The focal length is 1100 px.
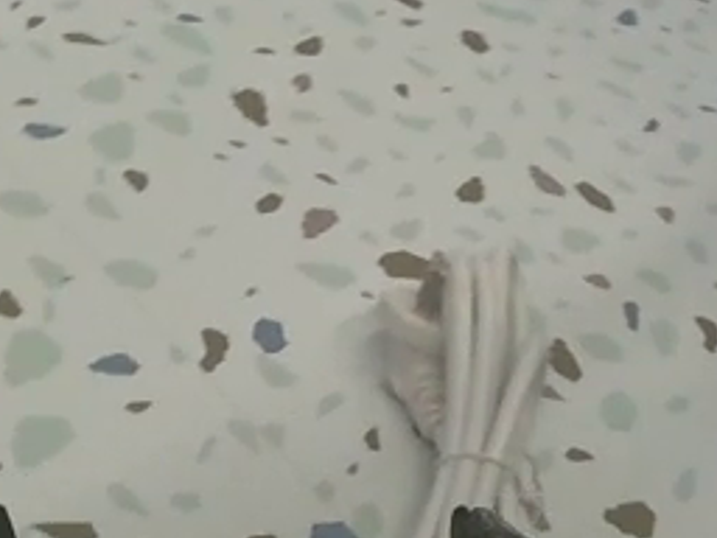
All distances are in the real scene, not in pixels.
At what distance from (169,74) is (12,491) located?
218mm

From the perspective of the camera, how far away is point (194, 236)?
408 millimetres

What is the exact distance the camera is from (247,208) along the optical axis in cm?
42.7

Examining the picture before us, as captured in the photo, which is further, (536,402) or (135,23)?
(135,23)

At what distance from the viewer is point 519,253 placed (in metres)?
0.454

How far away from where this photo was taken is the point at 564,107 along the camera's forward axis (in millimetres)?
539

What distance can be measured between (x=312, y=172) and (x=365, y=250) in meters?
0.045

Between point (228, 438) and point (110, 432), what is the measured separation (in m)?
0.038

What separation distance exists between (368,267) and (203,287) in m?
0.068

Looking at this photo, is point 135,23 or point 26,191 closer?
point 26,191

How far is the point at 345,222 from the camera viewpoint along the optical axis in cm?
43.7

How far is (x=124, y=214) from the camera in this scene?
1.334 ft

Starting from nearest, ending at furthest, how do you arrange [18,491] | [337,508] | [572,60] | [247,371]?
[18,491]
[337,508]
[247,371]
[572,60]

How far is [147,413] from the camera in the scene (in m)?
0.347

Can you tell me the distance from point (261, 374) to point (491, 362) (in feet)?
0.258

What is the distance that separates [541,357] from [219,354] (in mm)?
108

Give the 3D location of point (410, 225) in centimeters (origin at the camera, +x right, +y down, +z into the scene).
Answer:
(2.0, -1.7, 44.7)

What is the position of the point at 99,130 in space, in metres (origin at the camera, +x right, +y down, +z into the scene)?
(-0.104, -0.055, 0.434)

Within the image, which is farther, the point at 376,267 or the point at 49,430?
the point at 376,267

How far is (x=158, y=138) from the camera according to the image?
0.442 meters

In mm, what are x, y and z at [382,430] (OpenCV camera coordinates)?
(8, 55, 369)

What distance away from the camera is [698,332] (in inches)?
17.76

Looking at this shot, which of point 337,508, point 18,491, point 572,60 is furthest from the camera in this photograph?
point 572,60
